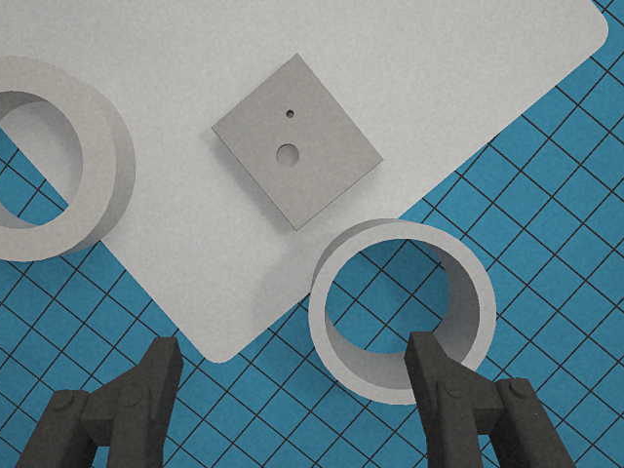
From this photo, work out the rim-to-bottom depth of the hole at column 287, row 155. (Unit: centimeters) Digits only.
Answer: 0.5
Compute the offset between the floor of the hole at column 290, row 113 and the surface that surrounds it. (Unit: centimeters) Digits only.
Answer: 0.9
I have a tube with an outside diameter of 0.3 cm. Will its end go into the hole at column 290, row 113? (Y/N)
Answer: Y
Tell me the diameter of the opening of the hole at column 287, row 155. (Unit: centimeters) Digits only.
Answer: 1.3
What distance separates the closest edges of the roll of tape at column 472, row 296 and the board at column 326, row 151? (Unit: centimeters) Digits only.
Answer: 1.8
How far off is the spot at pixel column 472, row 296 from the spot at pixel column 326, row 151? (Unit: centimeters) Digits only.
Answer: 10.9
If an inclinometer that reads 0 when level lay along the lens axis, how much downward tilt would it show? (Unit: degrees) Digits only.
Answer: 85
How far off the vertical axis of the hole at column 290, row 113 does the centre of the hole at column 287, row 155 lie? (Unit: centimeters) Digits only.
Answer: 2.3
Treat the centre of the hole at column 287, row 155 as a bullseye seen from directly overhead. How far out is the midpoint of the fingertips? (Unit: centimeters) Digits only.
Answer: 6.7
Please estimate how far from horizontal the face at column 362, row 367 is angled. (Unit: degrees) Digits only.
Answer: 90
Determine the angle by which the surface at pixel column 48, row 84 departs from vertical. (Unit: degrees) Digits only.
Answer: 90
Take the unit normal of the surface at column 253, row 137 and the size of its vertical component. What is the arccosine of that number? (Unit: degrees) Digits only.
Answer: 0
